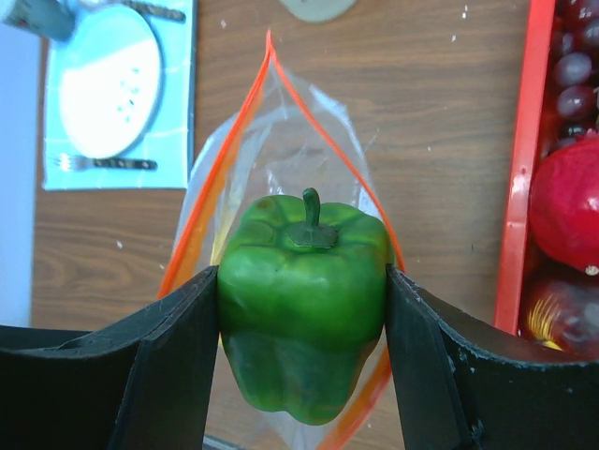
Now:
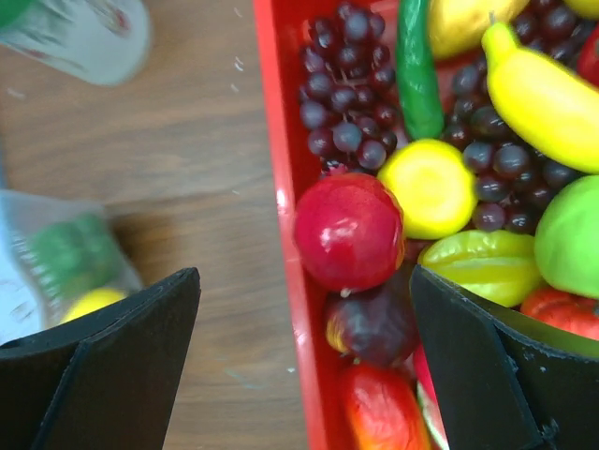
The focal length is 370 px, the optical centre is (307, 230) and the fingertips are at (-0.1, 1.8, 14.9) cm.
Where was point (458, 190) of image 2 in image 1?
out of view
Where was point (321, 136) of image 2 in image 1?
[578, 95]
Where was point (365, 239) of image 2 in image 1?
out of view
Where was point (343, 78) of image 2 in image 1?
out of view
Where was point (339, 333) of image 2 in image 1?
[550, 317]
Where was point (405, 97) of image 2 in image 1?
out of view
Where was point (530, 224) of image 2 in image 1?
out of view
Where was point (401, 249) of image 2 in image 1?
out of view
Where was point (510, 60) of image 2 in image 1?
out of view
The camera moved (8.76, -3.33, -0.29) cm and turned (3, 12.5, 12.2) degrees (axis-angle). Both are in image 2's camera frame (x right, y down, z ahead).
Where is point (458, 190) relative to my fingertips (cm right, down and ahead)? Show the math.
Same point in image 1: out of view, so can't triangulate
Depth by eye ≈ 24.9 cm
Right of the camera = (x - centre x) * depth / focal length = (458 - 307) * 24.9 / 370 = 10.2 cm
Down from the camera = (y - centre y) * depth / focal length = (190 - 230) * 24.9 / 370 = -2.7 cm
Offset = (right, down, depth) - fingertips = (10.2, -2.7, 24.9) - (-0.1, 1.8, 14.9) = (10.3, -4.5, 10.0) cm
If I closed now, would that point be between the fingertips? no
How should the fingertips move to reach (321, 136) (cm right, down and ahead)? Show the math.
Same point in image 1: (578, 95)
Lens distortion: small
Without the rotation = (578, 95) rotated by (-3, -12.5, -12.2) degrees = (440, 91)
Parallax in x = 440 - 321 = 119 px
Pixels from centre = 440 - 307 = 133 px
Depth = (focal length * move right - pixels from centre * move ahead) / parallax = (370 * 8.76 - 133 * (-0.29)) / 119 = (3241.2 - (-38.57)) / 119 = 3279.77 / 119 = 27.6 cm
Right of the camera = (x - centre x) * depth / focal length = (321 - 307) * 27.6 / 370 = 1.0 cm
Down from the camera = (y - centre y) * depth / focal length = (136 - 230) * 27.6 / 370 = -7.0 cm
Offset = (right, down, depth) - fingertips = (1.0, -7.0, 27.6) - (-0.1, 1.8, 14.9) = (1.1, -8.8, 12.7) cm
If I closed now, would that point be between the fingertips? no
